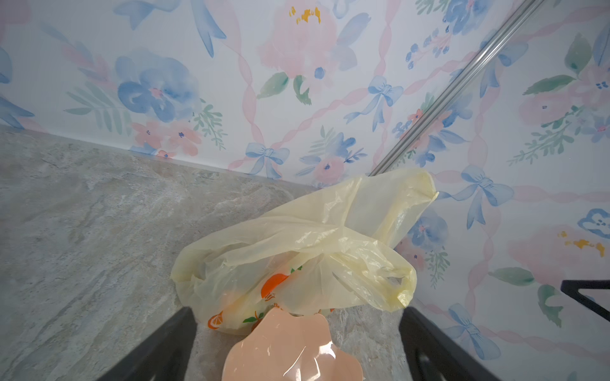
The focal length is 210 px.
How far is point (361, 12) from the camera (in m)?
0.50
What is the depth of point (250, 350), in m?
0.33
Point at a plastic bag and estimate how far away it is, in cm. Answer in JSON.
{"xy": [310, 258], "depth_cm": 30.4}
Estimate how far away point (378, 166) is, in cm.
92.8
